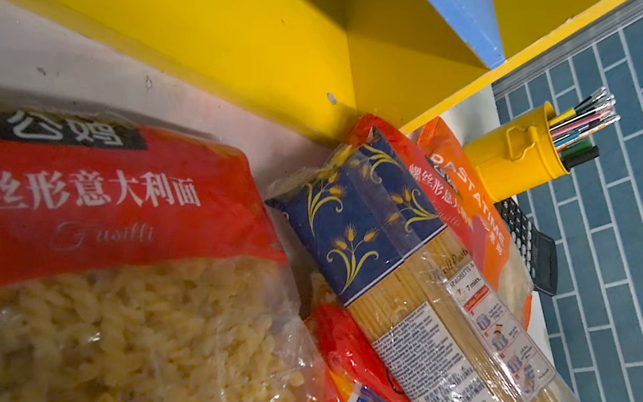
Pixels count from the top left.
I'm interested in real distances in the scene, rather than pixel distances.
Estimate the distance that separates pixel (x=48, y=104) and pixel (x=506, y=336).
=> around 242 millimeters
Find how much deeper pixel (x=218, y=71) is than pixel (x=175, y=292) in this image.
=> around 121 millimeters
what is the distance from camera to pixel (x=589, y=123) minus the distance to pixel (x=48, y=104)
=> around 270 millimeters
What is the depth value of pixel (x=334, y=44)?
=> around 369 millimeters
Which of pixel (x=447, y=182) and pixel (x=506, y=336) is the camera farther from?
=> pixel (x=447, y=182)
